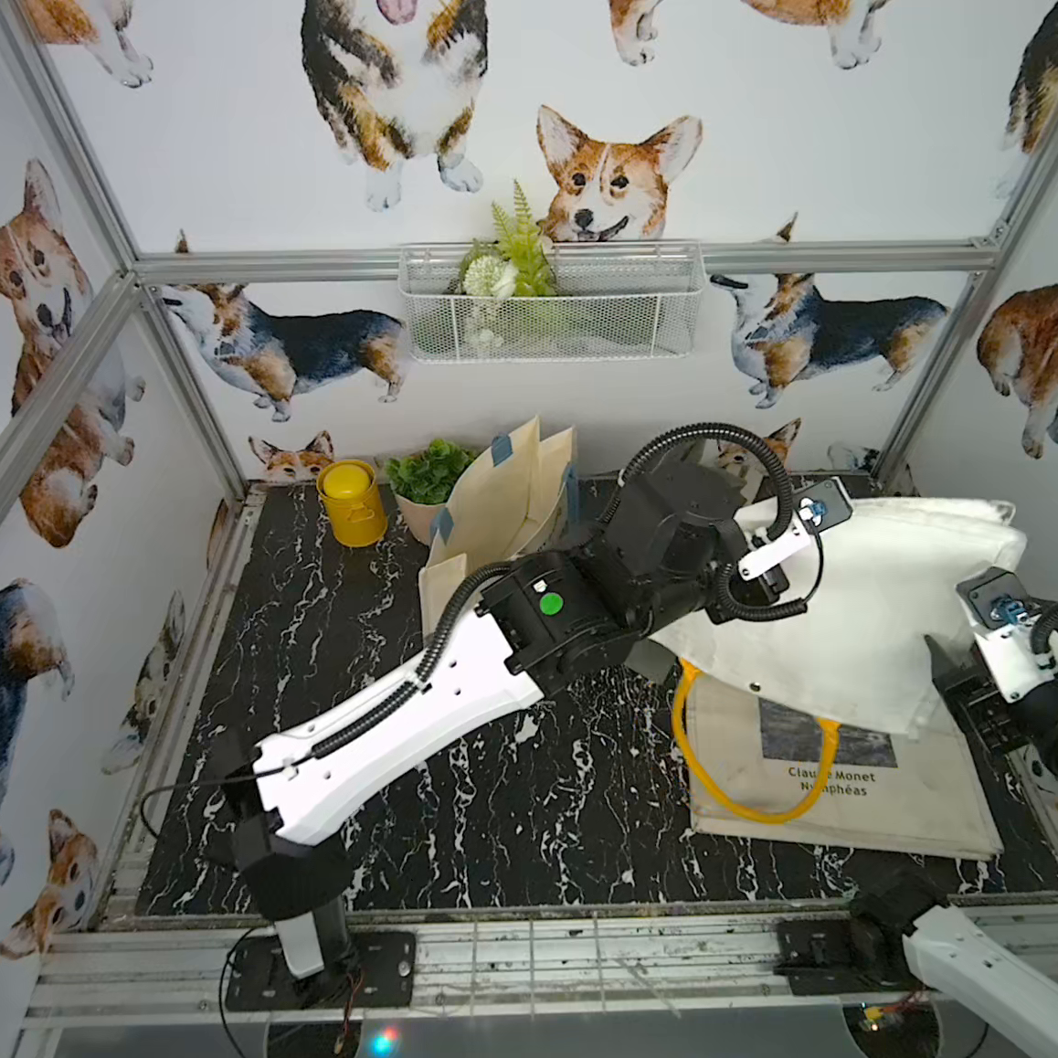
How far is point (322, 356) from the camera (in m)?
1.076
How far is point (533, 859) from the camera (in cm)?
83.0
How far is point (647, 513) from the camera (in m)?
0.406
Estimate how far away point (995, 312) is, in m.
0.992
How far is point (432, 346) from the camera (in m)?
0.912
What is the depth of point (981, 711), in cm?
48.4
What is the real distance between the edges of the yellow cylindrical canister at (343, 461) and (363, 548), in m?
0.150
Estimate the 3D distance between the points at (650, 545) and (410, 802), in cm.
61.7
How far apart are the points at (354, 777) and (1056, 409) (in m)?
0.970
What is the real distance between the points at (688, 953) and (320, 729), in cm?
57.3
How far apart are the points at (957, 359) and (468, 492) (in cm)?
78.6
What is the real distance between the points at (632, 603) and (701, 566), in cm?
5.0
